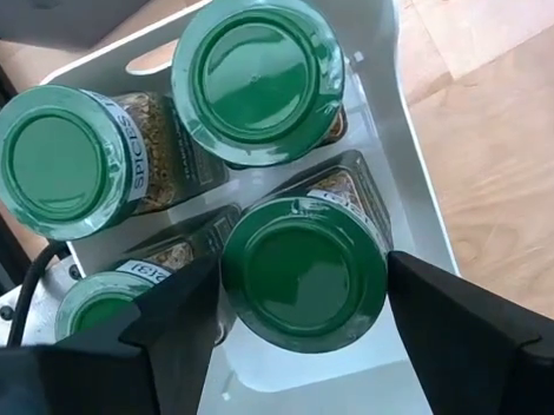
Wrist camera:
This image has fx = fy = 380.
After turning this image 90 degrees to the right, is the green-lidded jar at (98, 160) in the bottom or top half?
top
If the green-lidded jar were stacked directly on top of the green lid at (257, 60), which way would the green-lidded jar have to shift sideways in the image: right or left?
right
